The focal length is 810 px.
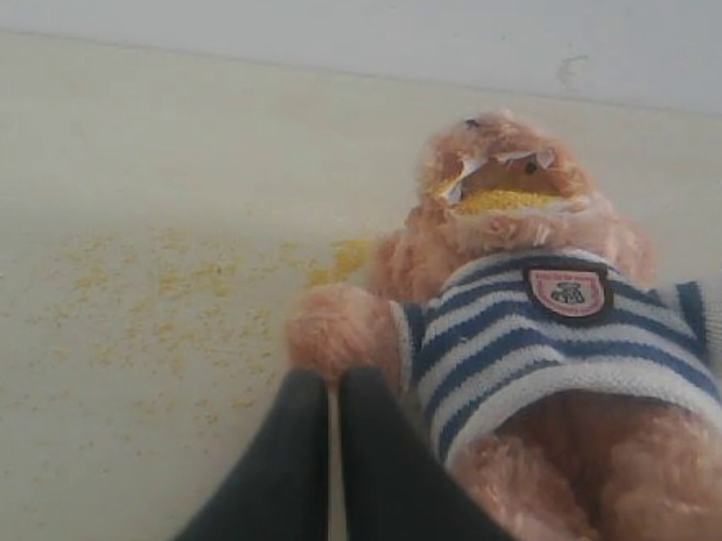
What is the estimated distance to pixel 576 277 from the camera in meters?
0.32

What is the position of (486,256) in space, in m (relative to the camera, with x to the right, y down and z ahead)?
(0.052, -0.006, 0.338)

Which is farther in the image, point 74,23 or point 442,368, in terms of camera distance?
point 74,23

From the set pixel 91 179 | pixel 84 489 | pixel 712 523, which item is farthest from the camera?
pixel 91 179

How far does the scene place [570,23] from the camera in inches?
24.49

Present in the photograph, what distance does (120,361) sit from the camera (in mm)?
378

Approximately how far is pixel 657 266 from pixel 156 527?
1.048ft

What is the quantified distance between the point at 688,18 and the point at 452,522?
0.62 m

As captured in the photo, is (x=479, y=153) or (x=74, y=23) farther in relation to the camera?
(x=74, y=23)

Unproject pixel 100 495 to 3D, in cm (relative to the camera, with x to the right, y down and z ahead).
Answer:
(-10.2, 8.8, 32.3)

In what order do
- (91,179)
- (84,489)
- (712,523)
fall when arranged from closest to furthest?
(712,523) → (84,489) → (91,179)

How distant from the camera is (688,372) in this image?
0.958 feet

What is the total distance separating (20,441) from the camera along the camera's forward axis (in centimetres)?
33.8

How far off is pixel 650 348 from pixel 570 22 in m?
0.40

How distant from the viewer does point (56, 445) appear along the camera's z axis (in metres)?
0.34

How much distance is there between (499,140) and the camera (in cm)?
38.1

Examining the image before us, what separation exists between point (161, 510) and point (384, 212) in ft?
0.79

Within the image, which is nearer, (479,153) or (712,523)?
(712,523)

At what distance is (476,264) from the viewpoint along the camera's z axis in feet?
1.11

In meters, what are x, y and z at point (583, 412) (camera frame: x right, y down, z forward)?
(0.075, 0.048, 0.282)

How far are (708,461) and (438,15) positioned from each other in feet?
1.48

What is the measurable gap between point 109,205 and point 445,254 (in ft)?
0.74

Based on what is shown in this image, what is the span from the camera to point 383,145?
57.0cm
